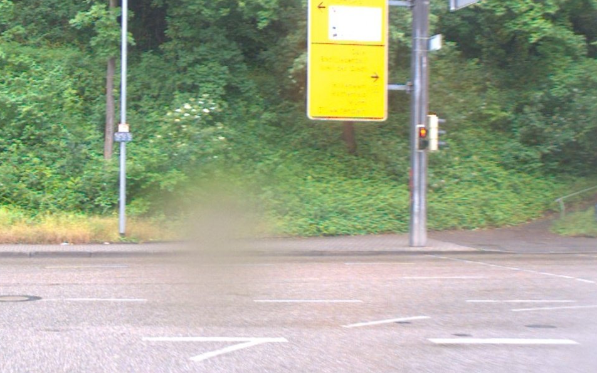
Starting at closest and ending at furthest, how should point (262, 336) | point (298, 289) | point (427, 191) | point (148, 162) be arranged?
point (262, 336)
point (298, 289)
point (148, 162)
point (427, 191)

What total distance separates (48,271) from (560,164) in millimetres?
20685

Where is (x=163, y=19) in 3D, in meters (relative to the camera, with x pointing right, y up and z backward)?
(-5.44, 6.41, -40.42)

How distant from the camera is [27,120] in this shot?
28356mm

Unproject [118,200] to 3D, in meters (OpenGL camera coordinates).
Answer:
(-4.81, -0.35, -26.83)

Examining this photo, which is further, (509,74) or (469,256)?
(509,74)

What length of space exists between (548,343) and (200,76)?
21120 millimetres

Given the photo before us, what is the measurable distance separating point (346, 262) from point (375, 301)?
6.60 meters

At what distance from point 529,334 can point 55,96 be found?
20.3m

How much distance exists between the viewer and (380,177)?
31.2 meters

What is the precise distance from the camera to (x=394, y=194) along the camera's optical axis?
30.0 meters

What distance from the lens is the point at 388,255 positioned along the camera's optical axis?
24.7m

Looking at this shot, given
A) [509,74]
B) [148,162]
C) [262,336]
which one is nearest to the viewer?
[262,336]

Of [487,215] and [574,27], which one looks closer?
[487,215]

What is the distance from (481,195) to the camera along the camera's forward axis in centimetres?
3172

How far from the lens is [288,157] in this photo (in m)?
32.0

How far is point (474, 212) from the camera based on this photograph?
30663 millimetres

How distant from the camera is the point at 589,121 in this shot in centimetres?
3410

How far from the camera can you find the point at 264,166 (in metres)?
29.0

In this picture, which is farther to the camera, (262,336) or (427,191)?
(427,191)

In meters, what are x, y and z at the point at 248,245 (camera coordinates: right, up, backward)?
(-1.22, -1.38, -24.86)

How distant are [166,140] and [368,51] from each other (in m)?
7.16

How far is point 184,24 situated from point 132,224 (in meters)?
9.30
